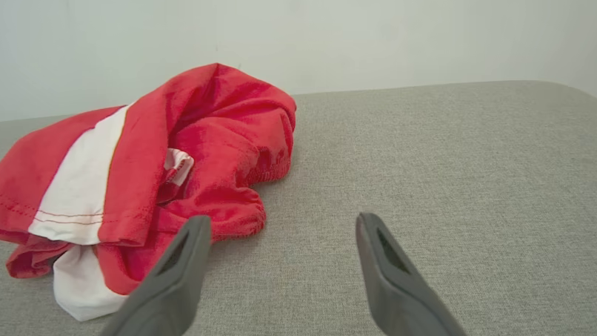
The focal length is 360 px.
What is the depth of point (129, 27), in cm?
61.2
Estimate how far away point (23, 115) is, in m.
0.716
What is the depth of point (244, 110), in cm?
28.3
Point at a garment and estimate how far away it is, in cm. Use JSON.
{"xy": [96, 186], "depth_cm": 21.8}
